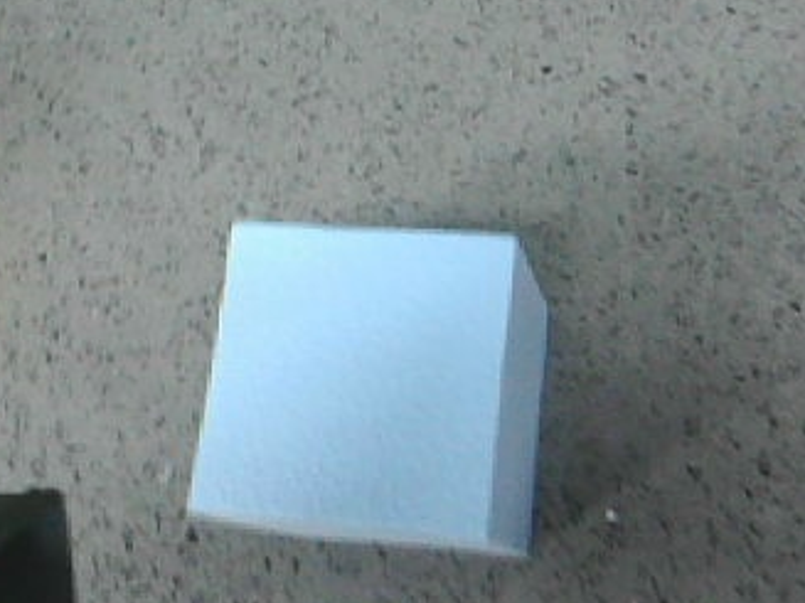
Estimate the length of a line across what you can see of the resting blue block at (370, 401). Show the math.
Actual size ≈ 6.1 cm
Edges: (358, 539), (385, 230)
Size in pixels = √((385 - 358)² + (539 - 230)²) = 310 px
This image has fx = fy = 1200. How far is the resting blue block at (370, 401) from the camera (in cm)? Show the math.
Distance = focal length × actual size / size in pixels = 1200 × 6.1 / 310 = 23.6 cm
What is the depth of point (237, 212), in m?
0.317
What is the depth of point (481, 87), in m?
0.315
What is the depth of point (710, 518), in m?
0.276
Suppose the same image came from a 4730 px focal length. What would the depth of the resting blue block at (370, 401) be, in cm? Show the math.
Distance = focal length × actual size / size in pixels = 4730 × 6.1 / 310 = 93.1 cm
